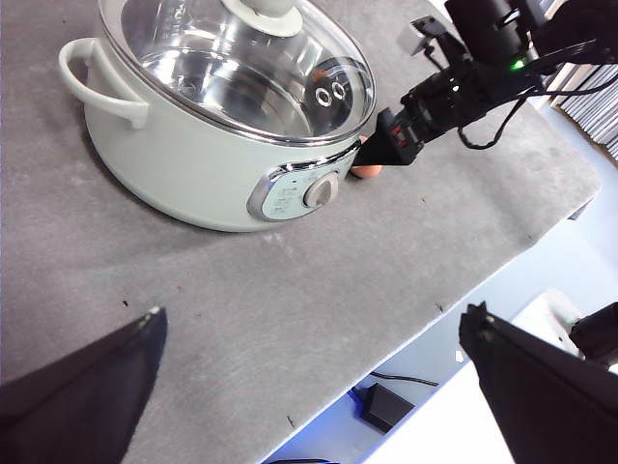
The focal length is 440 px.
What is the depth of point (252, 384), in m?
0.350
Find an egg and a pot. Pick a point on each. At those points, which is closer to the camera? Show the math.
Egg: at (367, 173), depth ≈ 54.2 cm
Pot: at (208, 127), depth ≈ 30.6 cm
Compare the depths: 30.6 < 54.2
Closer to the camera: pot
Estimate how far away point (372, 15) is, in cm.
84.3
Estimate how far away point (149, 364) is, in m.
0.116
